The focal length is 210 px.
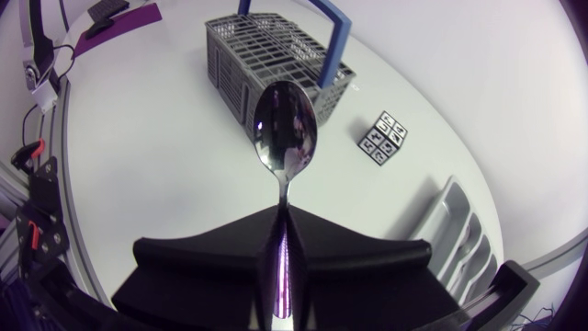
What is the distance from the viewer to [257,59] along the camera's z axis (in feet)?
0.79

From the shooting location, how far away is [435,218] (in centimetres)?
32.0

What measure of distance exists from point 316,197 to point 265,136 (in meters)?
0.21

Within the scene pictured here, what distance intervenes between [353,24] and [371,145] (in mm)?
545

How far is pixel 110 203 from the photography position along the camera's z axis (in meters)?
0.22

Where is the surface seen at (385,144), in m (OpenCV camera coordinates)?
(0.167, -0.017, 0.321)

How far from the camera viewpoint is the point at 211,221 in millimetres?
248

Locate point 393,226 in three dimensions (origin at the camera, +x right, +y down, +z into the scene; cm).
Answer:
(17.8, 11.8, 29.7)

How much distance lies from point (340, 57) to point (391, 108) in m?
0.32

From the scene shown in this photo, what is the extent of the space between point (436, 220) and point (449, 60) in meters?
0.46

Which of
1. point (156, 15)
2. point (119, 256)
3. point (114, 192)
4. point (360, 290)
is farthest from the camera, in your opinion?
point (156, 15)

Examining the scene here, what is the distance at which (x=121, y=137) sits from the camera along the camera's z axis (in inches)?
10.67

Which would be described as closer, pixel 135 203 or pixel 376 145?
pixel 135 203

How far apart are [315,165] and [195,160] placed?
0.600 feet

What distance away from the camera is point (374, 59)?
0.58m

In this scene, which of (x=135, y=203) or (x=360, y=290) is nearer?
(x=360, y=290)

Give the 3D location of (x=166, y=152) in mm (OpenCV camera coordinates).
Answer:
(-180, -4, 280)

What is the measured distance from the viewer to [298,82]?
23.0 centimetres

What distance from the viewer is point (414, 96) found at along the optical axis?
530mm

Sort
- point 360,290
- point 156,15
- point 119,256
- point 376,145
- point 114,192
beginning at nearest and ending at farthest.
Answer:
1. point 360,290
2. point 119,256
3. point 114,192
4. point 376,145
5. point 156,15

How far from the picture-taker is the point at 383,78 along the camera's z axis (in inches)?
20.74

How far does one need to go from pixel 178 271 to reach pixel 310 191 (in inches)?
10.66

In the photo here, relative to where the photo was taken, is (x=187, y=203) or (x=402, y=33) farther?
(x=402, y=33)
